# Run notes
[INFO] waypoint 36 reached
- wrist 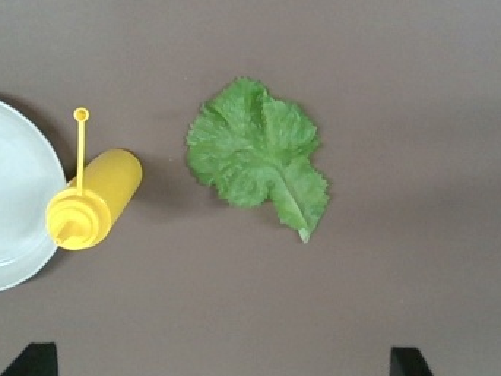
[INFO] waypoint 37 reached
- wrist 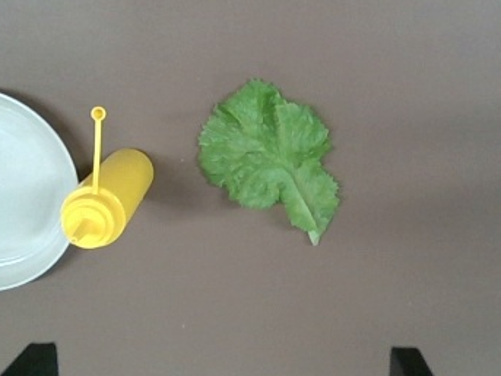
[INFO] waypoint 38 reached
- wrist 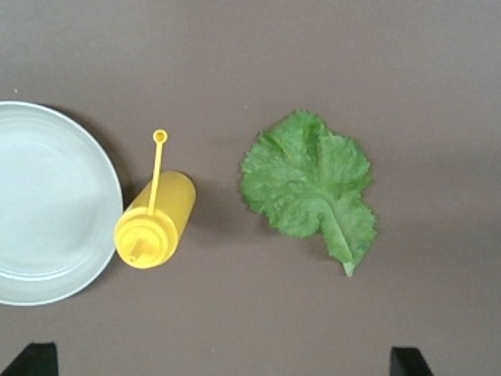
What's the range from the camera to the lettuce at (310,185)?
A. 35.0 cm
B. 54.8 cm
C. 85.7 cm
B. 54.8 cm
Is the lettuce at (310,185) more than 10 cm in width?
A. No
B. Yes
B. Yes
